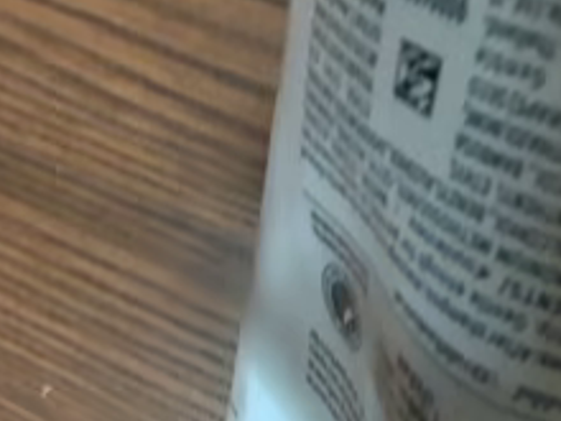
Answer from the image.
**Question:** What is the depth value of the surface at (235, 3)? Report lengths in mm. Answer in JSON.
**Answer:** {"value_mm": 110}

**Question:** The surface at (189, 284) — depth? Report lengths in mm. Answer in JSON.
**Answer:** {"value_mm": 131}

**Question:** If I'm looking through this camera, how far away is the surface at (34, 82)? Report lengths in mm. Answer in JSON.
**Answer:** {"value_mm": 128}

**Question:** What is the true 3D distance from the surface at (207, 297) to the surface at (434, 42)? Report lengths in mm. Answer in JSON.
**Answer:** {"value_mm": 76}

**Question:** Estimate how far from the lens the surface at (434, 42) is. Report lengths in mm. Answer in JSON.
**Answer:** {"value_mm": 63}

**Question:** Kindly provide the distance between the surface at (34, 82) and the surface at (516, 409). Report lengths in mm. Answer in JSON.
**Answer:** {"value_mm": 91}

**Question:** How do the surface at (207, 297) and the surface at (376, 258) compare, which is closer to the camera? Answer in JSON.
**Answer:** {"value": "surface at (376, 258)"}

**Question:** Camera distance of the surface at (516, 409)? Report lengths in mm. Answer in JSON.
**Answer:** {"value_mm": 67}

